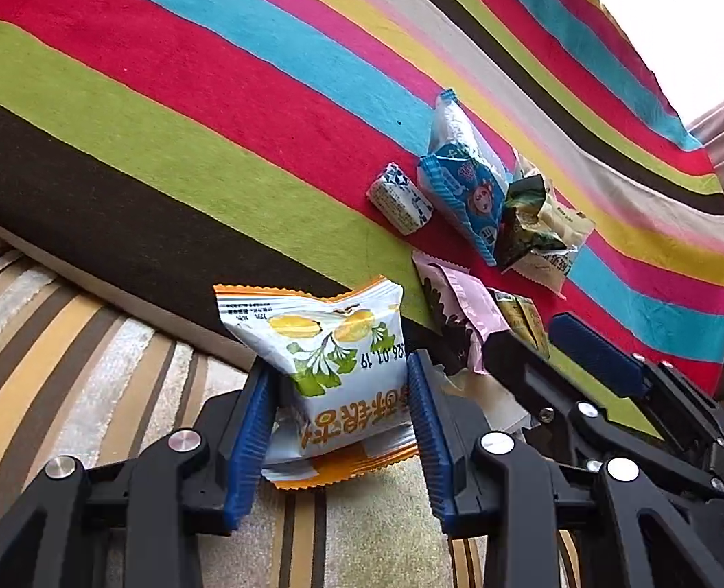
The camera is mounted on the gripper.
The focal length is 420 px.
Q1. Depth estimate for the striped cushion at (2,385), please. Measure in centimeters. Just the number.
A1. 8.2

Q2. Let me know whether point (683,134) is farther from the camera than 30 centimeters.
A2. Yes.

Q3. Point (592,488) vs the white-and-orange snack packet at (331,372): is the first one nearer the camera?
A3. Yes.

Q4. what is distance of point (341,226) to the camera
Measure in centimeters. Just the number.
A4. 20.3

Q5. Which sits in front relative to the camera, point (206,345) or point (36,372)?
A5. point (36,372)

